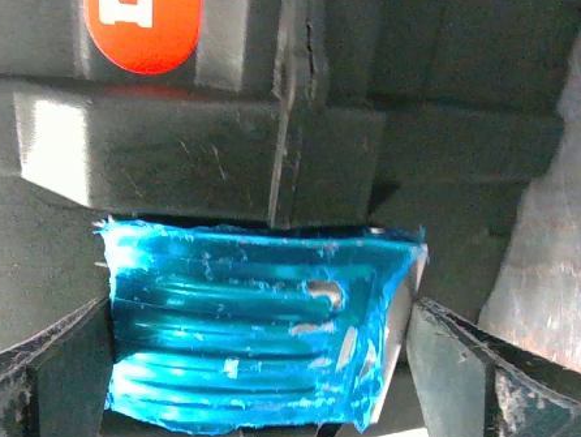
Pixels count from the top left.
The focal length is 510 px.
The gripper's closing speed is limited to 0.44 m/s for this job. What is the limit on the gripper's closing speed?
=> 0.44 m/s
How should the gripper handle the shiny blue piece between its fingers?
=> Hold it gently but firmly by its sides, so its covering doesn't tear further.
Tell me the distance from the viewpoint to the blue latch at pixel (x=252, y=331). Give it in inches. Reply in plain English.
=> The camera sees the blue latch at pixel (x=252, y=331) at a depth of 5.2 inches.
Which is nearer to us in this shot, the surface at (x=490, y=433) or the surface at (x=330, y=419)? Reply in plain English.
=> Of the surface at (x=490, y=433) and the surface at (x=330, y=419), the one in front from the camera's view is the surface at (x=490, y=433).
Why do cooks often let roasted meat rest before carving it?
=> Resting helps the meat hold on to its juices when it is cut.
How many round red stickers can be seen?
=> Just one
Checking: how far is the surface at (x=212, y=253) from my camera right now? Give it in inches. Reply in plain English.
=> The surface at (x=212, y=253) sits 4.9 inches from the camera.
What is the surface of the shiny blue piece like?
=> It has raised horizontal ridges, with worn patches where the blue has come away.
